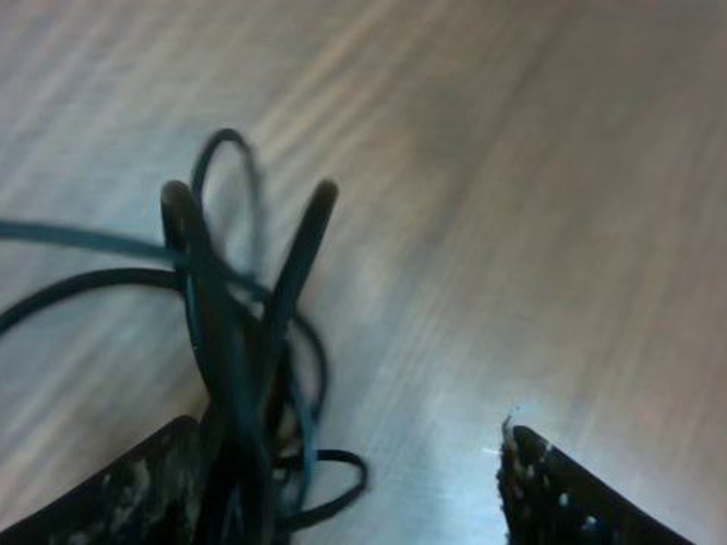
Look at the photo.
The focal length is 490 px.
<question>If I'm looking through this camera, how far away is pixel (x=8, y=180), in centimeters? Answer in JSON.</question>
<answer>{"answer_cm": 15.3}</answer>
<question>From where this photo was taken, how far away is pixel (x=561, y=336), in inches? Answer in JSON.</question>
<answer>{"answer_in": 7.8}</answer>
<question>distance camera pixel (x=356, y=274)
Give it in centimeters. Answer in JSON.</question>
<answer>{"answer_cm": 17.9}</answer>
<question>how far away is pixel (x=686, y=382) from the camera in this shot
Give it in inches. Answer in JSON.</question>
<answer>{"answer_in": 8.3}</answer>
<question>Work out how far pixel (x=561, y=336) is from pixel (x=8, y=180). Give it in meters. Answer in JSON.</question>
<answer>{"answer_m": 0.204}</answer>
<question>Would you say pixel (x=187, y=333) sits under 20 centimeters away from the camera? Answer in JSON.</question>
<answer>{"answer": true}</answer>
